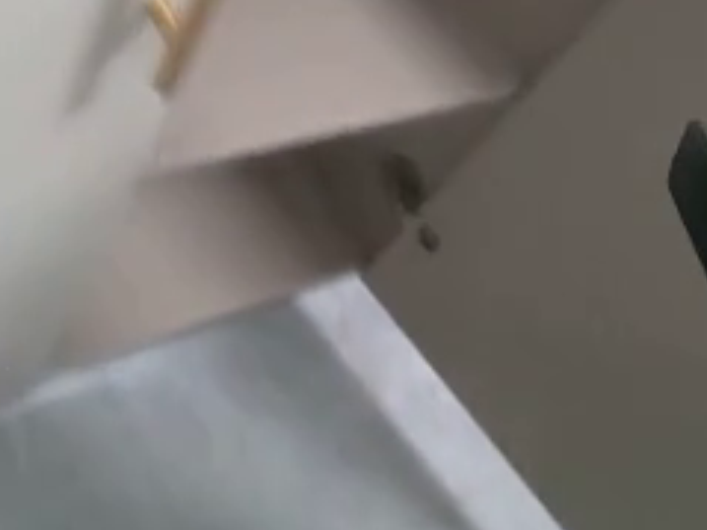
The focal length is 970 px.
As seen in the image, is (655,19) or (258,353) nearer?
(655,19)

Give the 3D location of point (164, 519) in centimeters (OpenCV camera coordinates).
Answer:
(-17.3, 23.1, 88.2)

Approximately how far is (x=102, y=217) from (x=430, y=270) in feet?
1.453

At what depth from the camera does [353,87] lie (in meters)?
0.694

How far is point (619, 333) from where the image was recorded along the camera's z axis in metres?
0.820

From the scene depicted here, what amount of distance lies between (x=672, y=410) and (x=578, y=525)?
0.605 feet

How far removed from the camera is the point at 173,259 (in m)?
0.877

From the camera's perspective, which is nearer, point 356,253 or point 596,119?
point 596,119

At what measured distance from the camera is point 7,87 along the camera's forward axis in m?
0.378

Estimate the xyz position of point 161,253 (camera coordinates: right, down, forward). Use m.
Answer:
(-0.176, -0.011, 0.871)

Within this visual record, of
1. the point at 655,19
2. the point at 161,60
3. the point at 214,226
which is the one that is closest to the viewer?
the point at 161,60

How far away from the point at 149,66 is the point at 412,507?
2.324ft

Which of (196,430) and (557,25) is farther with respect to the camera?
(196,430)

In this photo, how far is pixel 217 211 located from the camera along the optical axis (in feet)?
3.028

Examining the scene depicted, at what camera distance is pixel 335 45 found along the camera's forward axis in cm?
71.1

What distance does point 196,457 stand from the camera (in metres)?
0.922

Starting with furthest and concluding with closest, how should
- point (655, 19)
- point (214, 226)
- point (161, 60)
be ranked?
point (214, 226) > point (655, 19) > point (161, 60)

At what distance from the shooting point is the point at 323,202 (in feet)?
3.280

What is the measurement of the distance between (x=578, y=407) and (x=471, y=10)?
35.8 centimetres

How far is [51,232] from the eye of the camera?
526mm

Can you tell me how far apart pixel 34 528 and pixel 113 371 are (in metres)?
0.160

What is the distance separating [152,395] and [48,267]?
375 millimetres

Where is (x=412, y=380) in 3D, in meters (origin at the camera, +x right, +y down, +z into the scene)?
(0.064, 0.126, 1.092)
